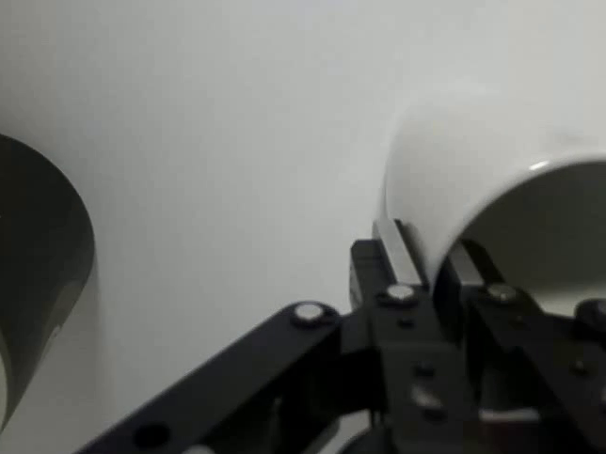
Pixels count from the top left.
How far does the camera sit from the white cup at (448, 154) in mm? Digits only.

176

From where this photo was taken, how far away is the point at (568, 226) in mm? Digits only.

215

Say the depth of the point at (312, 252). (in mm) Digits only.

255

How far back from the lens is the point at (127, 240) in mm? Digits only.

251

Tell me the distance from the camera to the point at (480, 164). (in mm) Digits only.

159

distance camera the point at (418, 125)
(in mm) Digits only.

223

